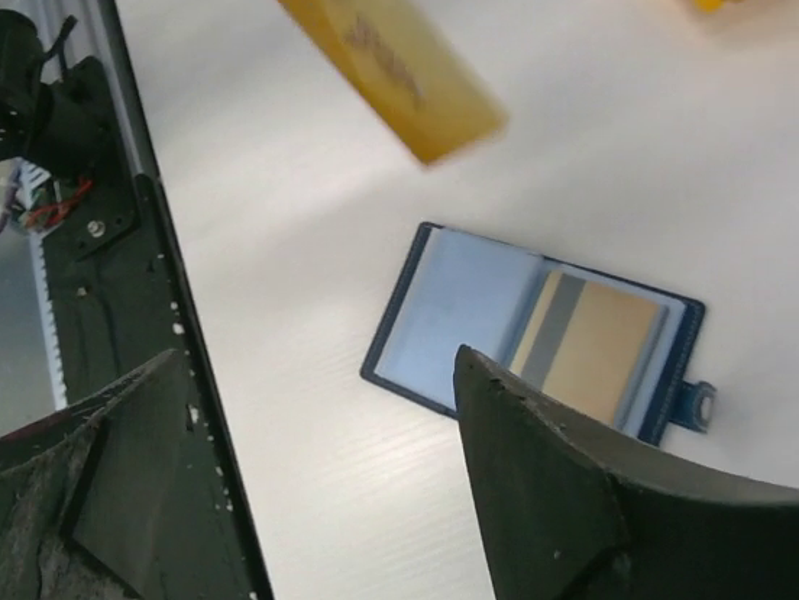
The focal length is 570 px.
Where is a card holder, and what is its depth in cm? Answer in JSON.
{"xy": [469, 289], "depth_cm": 32.4}
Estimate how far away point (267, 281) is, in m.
0.393
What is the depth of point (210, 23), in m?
0.485
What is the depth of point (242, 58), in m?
0.458
